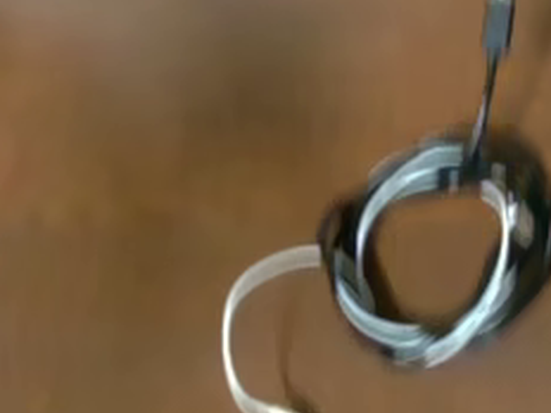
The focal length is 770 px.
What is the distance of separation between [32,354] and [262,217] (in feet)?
0.68

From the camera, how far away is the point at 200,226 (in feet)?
1.72

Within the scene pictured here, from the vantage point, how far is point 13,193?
680 millimetres

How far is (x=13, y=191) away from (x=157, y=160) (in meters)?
0.16

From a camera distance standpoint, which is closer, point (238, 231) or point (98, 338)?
point (238, 231)

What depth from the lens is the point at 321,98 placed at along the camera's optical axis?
1.635 feet

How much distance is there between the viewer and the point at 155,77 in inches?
24.41

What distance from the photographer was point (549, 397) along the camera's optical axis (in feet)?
1.10

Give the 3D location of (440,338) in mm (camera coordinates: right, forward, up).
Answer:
(80, 367, -64)

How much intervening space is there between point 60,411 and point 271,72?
0.26m

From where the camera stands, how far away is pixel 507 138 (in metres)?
0.40

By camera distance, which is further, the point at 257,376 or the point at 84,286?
the point at 84,286

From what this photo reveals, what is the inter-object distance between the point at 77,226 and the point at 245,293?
18.6 centimetres

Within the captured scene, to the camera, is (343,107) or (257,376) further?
(343,107)

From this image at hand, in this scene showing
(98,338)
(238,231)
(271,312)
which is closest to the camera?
(271,312)

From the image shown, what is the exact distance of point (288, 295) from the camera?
0.46 metres

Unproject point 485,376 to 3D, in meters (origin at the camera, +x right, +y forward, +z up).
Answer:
(0.101, 0.359, -0.082)

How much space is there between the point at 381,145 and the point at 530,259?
0.13 metres

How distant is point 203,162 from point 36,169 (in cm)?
18.8

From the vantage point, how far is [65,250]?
0.61m

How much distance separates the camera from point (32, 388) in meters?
0.57

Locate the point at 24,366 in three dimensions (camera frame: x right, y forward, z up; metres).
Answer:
(-0.170, 0.584, -0.112)

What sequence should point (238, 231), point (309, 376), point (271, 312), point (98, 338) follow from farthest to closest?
point (98, 338) → point (238, 231) → point (271, 312) → point (309, 376)
